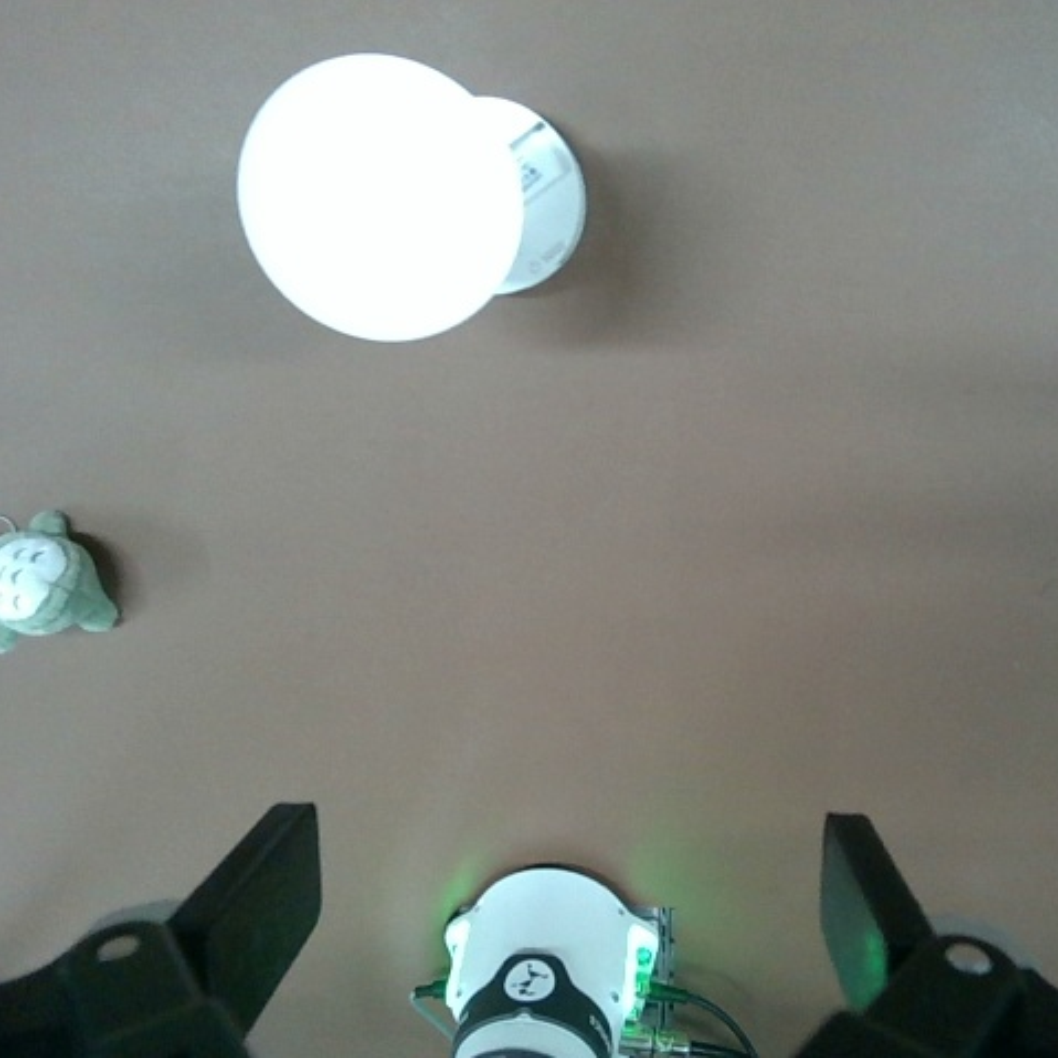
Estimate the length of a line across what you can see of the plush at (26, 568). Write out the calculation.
Physical size: about 7.8 cm
Endpoints: (19, 532), (41, 635)
Size in pixels = sqrt((41 - 19)^2 + (635 - 532)^2) = 105 px
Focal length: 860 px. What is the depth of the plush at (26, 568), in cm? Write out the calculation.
Distance = focal length * physical size / size in pixels = 860 * 7.8 / 105 = 63.9 cm
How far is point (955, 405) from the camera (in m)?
0.60
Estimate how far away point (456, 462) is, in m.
0.63
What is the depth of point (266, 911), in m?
0.13
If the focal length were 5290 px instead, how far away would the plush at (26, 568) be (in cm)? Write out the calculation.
Distance = focal length * physical size / size in pixels = 5290 * 7.8 / 105 = 393.0 cm
